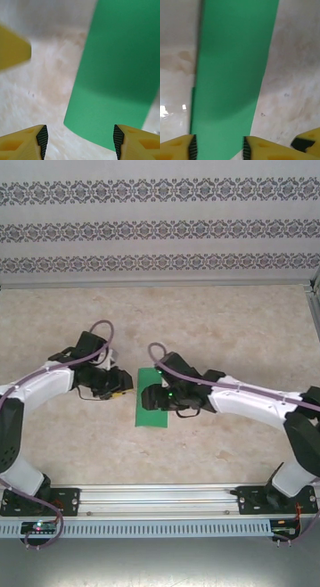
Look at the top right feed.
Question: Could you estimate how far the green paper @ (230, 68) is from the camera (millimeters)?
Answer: ~173 mm.

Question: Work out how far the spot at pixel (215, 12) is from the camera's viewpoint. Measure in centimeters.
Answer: ~14.2 cm.

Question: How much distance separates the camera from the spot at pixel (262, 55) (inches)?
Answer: ~7.9 in.

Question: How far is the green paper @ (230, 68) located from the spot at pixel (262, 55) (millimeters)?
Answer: ~48 mm.

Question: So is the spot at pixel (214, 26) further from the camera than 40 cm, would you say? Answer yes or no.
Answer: No.

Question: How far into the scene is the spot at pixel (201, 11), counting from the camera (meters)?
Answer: ~0.132 m.

